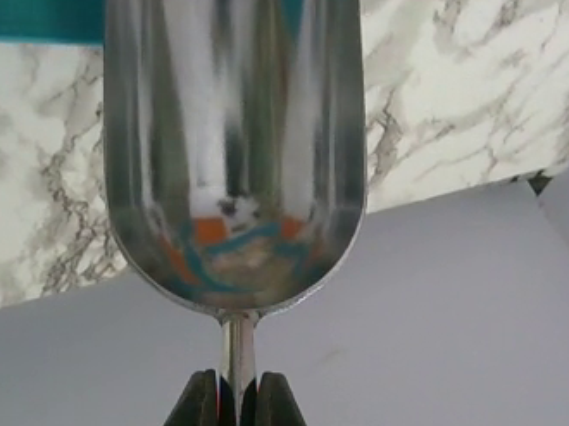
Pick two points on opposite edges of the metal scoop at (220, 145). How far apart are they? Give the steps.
Real size ≈ 5.4 cm
Edge pixels: (106, 145), (364, 145)
Size in pixels = 364 - 106 = 258 px
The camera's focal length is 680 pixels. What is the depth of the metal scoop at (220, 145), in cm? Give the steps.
Depth = focal length · real size / size in pixels = 680 · 5.4 / 258 = 14.2 cm
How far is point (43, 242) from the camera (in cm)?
36.1
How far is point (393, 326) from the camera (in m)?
0.529
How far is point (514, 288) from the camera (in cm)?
57.0
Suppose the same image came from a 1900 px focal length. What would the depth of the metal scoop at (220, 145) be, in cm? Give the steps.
Depth = focal length · real size / size in pixels = 1900 · 5.4 / 258 = 39.8 cm
